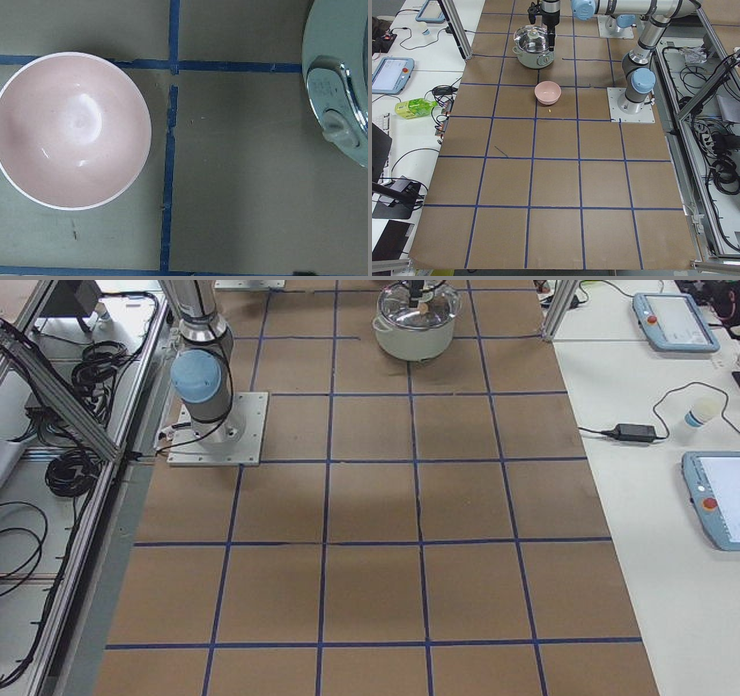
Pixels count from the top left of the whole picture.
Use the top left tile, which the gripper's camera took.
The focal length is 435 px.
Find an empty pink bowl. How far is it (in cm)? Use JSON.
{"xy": [71, 132], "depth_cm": 46.8}
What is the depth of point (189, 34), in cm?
45.7
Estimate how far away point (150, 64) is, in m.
0.46
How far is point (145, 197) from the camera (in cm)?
48.4
